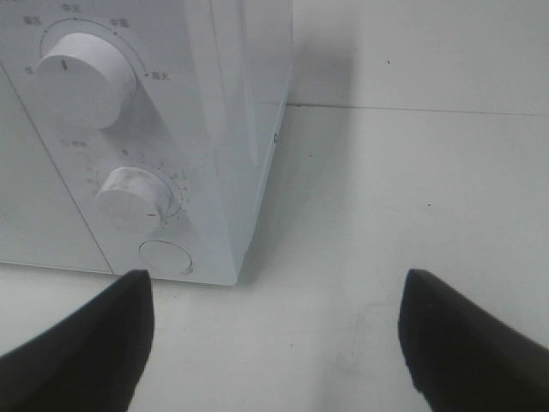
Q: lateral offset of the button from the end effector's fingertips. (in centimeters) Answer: left: 7.0 cm
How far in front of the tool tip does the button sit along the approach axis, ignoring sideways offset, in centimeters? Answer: 15.4 cm
